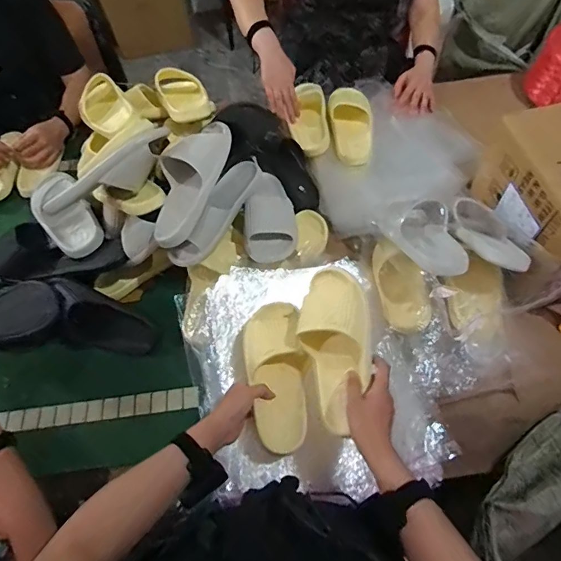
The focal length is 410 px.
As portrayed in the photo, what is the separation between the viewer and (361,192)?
91.6 cm

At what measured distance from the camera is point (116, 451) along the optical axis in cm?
70.9

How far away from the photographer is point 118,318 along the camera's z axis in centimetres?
77.7

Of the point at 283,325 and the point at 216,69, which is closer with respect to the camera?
the point at 283,325

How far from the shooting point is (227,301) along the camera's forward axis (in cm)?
73.5

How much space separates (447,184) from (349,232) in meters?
0.23

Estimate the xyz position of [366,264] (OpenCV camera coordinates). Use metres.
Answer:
(0.170, -0.031, 0.806)

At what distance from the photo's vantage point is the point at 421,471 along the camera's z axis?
0.62 meters

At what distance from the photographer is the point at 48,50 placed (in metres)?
1.11

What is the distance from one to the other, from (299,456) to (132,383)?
343mm

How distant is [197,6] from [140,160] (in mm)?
2123

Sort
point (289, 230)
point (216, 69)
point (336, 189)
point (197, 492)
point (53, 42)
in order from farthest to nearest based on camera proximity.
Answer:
1. point (216, 69)
2. point (53, 42)
3. point (336, 189)
4. point (289, 230)
5. point (197, 492)

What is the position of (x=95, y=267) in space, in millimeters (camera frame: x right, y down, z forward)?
(-365, -26, 805)

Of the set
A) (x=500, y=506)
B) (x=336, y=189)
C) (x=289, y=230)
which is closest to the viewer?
(x=500, y=506)

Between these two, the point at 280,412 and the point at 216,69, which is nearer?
the point at 280,412

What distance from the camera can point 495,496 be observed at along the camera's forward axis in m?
0.62

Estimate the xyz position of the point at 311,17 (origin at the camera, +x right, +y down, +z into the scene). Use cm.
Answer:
(8.7, -73.2, 113.0)

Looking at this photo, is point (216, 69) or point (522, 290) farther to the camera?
point (216, 69)

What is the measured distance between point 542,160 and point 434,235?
7.80 inches

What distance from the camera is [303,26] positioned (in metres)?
1.14

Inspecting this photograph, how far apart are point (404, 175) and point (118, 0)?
6.103 ft

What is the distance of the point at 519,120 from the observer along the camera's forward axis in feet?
2.23

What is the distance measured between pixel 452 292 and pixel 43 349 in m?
0.74
